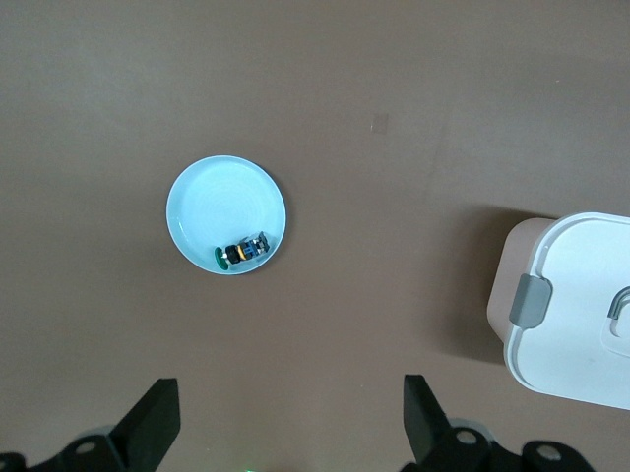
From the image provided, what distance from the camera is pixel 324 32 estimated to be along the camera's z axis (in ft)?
1.786

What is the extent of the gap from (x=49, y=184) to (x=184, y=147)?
22.8 centimetres

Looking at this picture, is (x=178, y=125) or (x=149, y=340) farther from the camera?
(x=149, y=340)

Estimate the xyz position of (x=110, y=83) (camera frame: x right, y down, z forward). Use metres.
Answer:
(-0.311, -0.236, 0.568)

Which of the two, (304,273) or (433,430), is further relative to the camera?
(304,273)

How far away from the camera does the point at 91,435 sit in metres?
0.108

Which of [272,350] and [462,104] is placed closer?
[462,104]

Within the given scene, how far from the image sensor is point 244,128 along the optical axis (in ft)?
1.883

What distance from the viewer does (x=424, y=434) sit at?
0.120 meters

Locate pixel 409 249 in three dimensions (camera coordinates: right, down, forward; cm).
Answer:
(14.5, 1.4, 60.3)

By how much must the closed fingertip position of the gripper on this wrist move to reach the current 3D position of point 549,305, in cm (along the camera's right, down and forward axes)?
(28.9, 1.6, 29.1)

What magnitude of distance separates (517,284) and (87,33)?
69.4cm

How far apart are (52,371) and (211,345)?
29.1cm

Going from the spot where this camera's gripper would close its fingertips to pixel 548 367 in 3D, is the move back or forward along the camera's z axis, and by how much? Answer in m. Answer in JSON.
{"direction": "forward", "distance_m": 0.308}

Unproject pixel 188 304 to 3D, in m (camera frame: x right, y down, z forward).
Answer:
(-0.215, 0.107, 0.633)

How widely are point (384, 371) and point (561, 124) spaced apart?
473 millimetres

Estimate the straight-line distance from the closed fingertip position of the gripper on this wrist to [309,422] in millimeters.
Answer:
568

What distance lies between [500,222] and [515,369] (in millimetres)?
223

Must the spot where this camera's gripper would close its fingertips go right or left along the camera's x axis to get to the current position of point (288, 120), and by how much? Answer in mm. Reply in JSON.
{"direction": "left", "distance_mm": 33}

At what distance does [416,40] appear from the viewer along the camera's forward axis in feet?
1.781

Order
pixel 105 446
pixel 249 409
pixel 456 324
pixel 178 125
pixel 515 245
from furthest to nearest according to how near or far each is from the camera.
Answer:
pixel 249 409
pixel 456 324
pixel 178 125
pixel 515 245
pixel 105 446

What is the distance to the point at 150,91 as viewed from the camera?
0.568 metres

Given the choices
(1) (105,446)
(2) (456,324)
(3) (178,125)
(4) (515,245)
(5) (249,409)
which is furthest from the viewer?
(5) (249,409)

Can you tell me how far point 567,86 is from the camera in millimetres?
548

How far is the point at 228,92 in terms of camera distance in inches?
22.23

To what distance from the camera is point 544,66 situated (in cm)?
54.4

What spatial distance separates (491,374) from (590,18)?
1.823 feet
